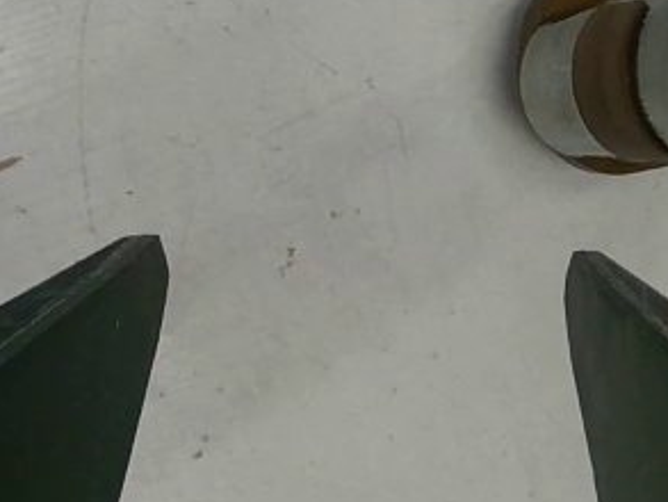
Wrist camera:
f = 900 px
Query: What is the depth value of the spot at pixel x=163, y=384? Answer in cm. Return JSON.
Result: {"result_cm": 35.0}
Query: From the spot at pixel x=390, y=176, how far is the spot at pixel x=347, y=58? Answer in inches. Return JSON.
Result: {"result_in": 2.1}
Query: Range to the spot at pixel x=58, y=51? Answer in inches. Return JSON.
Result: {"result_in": 12.6}
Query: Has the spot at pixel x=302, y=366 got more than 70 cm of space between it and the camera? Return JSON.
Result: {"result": false}
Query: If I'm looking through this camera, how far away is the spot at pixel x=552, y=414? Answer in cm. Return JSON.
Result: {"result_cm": 42.8}
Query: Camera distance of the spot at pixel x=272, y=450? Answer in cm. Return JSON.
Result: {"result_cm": 37.2}
